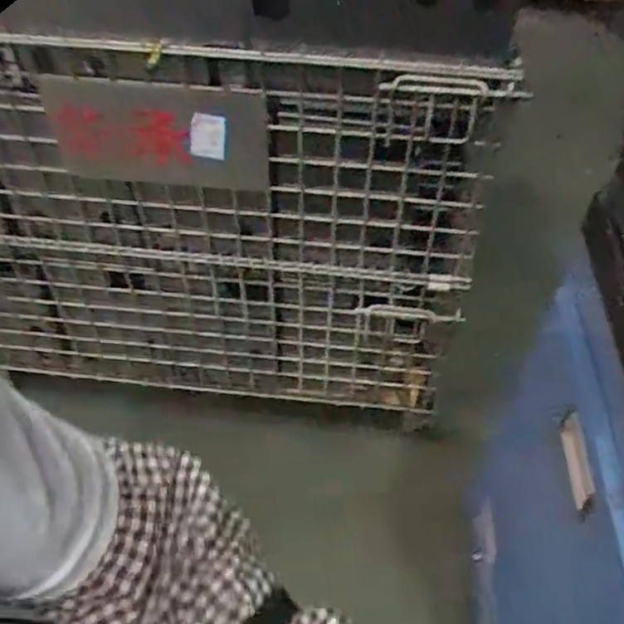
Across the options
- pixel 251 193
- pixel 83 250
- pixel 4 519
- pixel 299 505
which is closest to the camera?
pixel 4 519

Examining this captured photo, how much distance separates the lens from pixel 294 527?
1.177 meters

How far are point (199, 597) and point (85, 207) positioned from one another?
2.395ft

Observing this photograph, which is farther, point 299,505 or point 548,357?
point 299,505

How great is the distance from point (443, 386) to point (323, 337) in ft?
0.810

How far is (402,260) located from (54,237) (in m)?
0.546

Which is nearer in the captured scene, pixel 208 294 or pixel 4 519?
pixel 4 519

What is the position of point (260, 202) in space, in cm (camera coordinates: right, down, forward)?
(-7.4, -15.7, 91.9)

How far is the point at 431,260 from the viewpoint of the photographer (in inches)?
38.21

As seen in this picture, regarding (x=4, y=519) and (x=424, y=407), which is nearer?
(x=4, y=519)

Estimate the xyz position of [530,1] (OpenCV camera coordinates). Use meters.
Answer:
(0.774, -1.100, 2.258)

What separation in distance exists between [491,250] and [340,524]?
22.58 inches

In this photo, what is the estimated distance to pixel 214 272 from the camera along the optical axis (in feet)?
3.349

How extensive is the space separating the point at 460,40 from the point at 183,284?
57.7 centimetres

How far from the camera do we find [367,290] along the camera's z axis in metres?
1.014

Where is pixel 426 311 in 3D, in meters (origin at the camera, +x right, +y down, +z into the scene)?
(0.185, -0.001, 1.033)

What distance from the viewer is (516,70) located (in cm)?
75.7

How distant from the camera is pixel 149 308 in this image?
111.6 cm

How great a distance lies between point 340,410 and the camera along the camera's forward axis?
1.263 metres

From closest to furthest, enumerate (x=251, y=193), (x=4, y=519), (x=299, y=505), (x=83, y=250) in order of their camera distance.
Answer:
(x=4, y=519) → (x=251, y=193) → (x=83, y=250) → (x=299, y=505)

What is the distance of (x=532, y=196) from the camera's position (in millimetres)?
870

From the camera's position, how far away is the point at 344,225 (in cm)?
94.2

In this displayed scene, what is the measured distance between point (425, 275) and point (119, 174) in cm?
47.6
